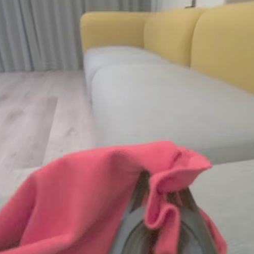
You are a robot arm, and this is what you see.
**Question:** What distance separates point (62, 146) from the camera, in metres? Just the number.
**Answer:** 1.36

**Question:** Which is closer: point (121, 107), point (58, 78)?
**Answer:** point (121, 107)

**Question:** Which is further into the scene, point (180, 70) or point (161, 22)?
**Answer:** point (161, 22)

